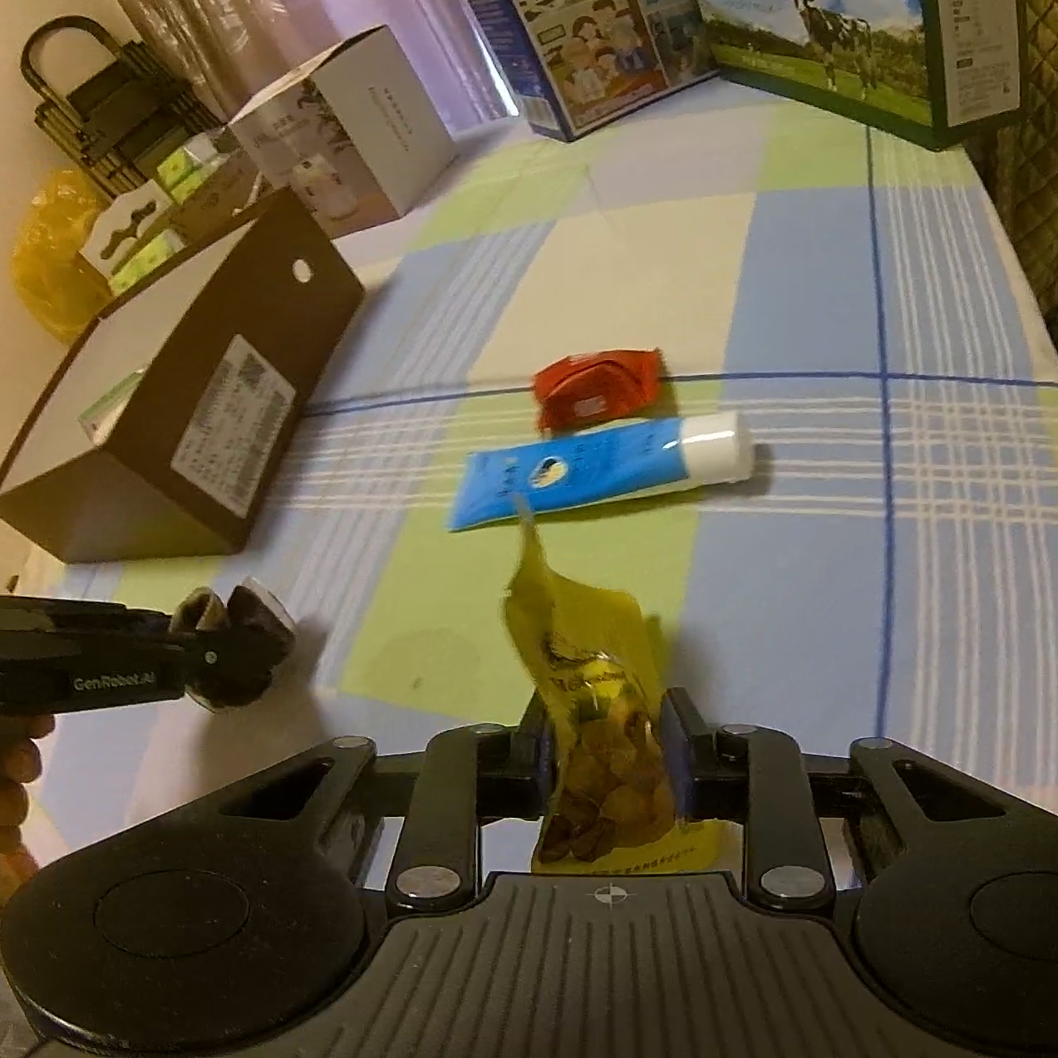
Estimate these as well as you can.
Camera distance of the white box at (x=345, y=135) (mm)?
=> 412 mm.
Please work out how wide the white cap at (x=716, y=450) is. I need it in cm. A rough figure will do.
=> 3 cm
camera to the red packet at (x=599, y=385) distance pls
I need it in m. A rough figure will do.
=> It's 0.27 m away.
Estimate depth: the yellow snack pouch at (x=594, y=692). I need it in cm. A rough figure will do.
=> 13 cm.
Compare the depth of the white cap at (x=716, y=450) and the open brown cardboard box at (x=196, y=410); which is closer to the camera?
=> Should be the white cap.
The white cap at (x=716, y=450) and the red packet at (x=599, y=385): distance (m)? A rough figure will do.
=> Best guess: 0.07 m.
